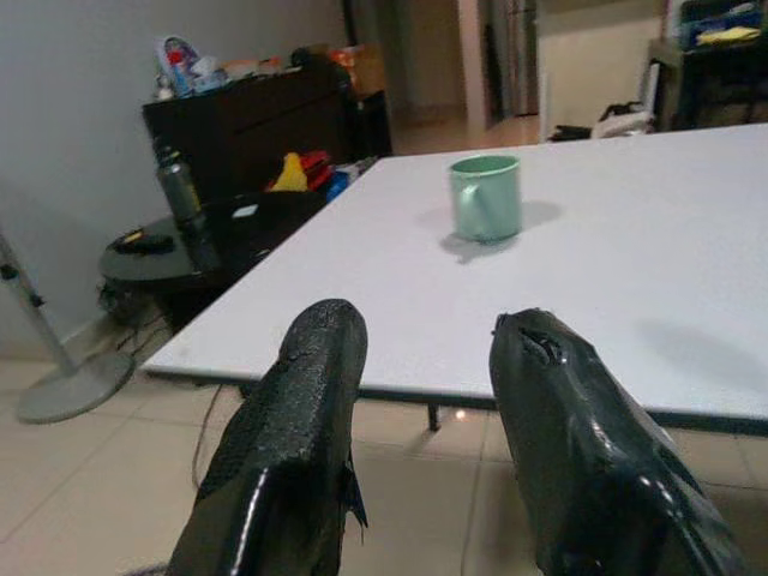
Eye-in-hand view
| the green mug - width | 7.1cm. |
